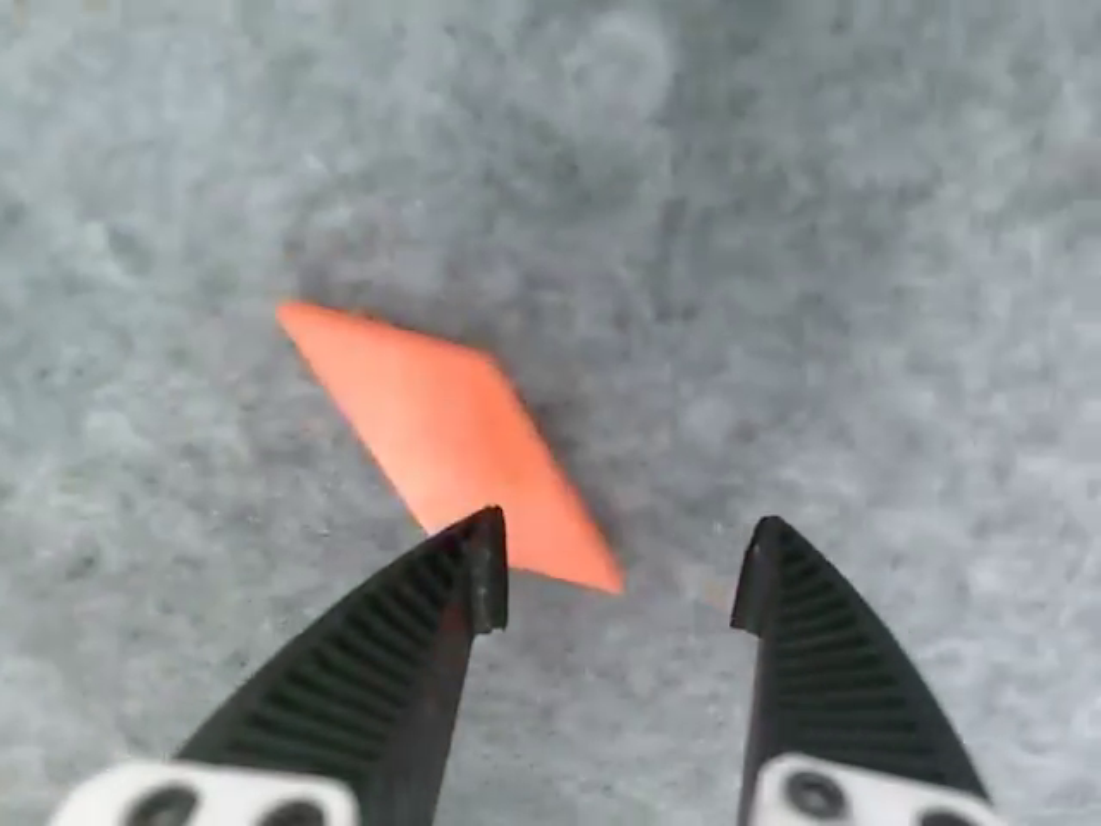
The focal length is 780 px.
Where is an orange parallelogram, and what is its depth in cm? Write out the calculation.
Pixel: (449, 439)
Opposite edges: (394, 487), (520, 401)
Size in the image = sqrt((520 - 394)**2 + (487 - 401)**2) = 153 px
True size ~ 2.9 cm
Distance = focal length * true size / size in the image = 780 * 2.9 / 153 = 14.8 cm
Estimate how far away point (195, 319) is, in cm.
13.7
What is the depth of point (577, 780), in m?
0.168
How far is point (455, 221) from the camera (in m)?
0.132
